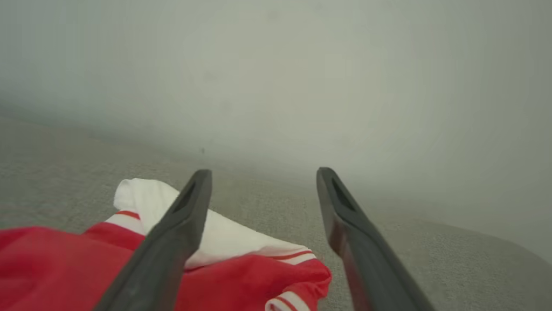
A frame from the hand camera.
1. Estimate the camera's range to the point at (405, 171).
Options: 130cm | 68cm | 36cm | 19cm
36cm
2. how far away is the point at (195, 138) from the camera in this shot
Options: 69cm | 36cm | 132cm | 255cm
36cm
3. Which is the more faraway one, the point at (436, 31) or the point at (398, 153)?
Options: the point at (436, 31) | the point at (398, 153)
the point at (398, 153)
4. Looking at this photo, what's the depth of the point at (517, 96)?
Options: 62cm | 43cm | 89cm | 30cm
30cm
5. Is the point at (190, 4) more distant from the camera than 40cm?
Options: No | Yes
No
